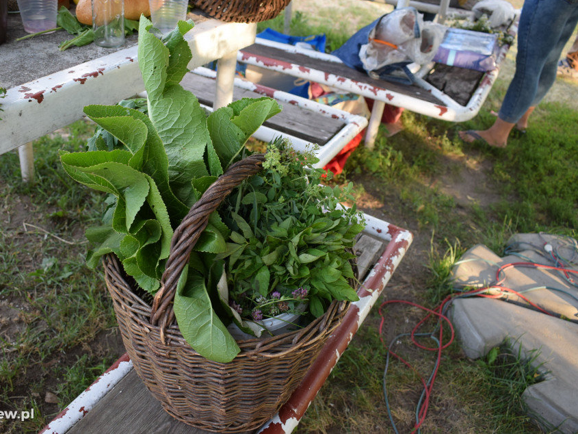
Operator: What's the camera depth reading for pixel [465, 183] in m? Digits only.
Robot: 2.42
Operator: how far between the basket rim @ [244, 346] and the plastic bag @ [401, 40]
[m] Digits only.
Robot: 1.63
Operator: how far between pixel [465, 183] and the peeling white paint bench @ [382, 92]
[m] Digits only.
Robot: 0.54
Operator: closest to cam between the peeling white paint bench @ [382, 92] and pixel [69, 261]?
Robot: pixel [69, 261]
